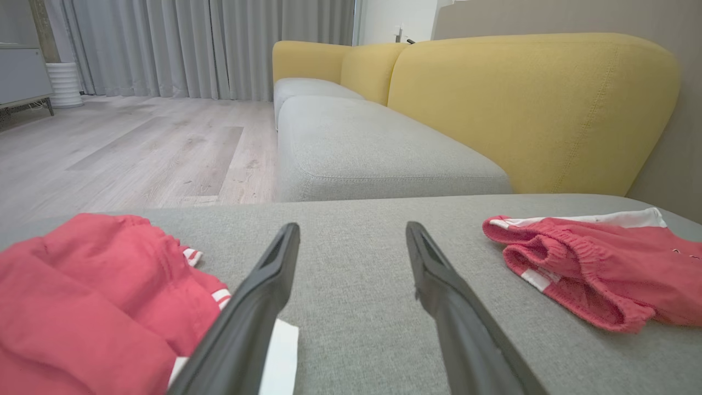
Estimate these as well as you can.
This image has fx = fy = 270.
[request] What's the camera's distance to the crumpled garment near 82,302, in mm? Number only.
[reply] 138
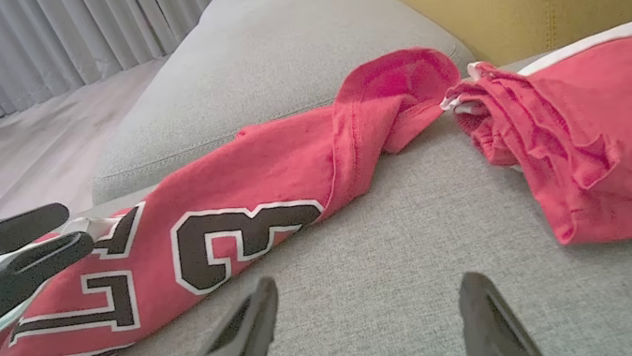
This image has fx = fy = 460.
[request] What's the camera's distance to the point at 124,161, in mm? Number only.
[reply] 636
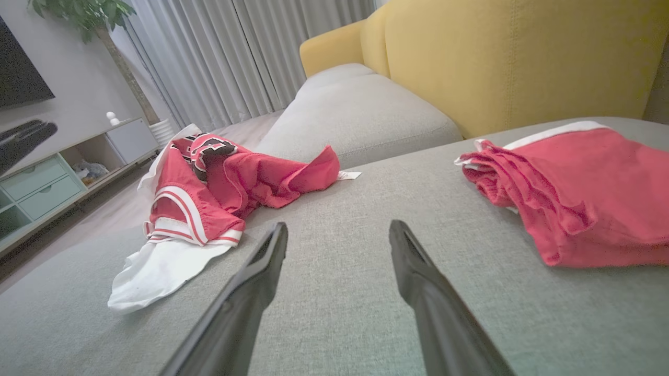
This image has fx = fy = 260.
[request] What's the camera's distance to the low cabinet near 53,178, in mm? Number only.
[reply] 1681
